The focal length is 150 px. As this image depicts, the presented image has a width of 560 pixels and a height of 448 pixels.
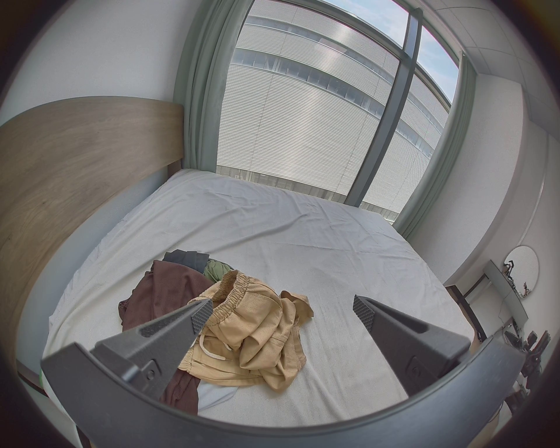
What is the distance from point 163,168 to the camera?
81.2 centimetres

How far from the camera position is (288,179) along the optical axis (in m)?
1.334

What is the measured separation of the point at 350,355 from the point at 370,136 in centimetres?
162.8

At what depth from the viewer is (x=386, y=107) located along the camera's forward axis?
101.0cm

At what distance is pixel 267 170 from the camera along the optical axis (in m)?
1.260

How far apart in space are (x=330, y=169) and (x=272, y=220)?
90.2 cm

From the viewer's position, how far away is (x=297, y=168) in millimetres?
1289

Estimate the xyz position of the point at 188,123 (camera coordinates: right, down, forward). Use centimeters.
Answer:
(-64.3, -70.2, 83.7)

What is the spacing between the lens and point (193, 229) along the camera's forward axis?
1.811 ft

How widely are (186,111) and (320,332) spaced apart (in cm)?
138.7

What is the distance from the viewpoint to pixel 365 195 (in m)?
1.387

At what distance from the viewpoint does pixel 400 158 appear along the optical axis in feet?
4.001

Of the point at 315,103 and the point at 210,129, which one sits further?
the point at 315,103

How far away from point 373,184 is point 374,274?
1.087 metres

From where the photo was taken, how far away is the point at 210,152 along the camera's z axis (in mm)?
1011

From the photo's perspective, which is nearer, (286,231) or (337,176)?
(286,231)

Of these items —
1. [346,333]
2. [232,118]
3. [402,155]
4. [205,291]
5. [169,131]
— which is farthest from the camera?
[402,155]

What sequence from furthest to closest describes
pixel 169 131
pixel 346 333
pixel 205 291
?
pixel 169 131 → pixel 346 333 → pixel 205 291

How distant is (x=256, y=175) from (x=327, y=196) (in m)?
0.742

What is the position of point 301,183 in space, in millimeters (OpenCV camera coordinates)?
(200, -380, 1370)

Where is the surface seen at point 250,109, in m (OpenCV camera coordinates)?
(-0.229, -0.870, 0.973)

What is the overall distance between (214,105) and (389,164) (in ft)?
5.296

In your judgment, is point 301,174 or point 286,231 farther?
point 301,174
